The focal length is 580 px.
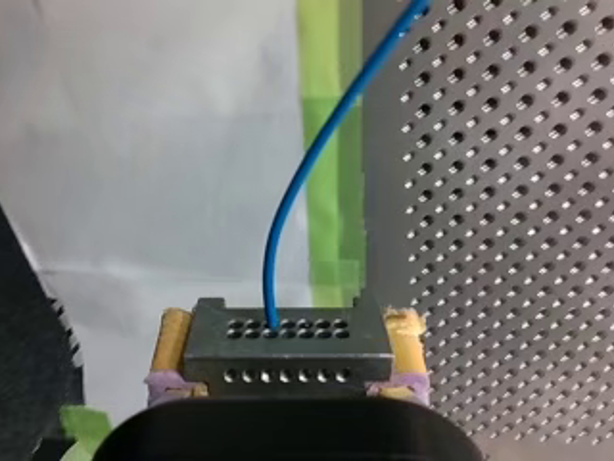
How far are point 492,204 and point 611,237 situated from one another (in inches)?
3.23

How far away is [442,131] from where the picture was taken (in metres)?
0.38

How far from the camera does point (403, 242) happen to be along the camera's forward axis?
1.405 ft

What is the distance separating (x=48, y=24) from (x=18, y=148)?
11.7 cm

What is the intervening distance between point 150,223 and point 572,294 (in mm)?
333

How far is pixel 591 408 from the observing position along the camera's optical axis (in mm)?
470

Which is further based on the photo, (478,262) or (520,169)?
(478,262)

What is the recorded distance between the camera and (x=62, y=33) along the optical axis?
407 millimetres

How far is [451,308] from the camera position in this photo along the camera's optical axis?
449mm

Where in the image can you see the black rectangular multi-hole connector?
(286, 354)

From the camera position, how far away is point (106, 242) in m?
0.51

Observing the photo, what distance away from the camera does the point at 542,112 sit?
37.0 centimetres

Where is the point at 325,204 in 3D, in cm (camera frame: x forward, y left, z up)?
(42.5, -1.3, 1.9)

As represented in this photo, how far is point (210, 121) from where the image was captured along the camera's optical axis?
41.8 cm

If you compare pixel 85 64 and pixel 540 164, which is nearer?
pixel 540 164

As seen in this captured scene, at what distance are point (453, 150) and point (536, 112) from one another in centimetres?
5.3

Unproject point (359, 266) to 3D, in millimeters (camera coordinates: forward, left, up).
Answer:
(446, -41, -27)

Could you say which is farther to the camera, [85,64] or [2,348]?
[2,348]

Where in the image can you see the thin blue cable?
[288, 200]

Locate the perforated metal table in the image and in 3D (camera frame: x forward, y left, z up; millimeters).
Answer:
[545, 193], at (390, -157, 24)
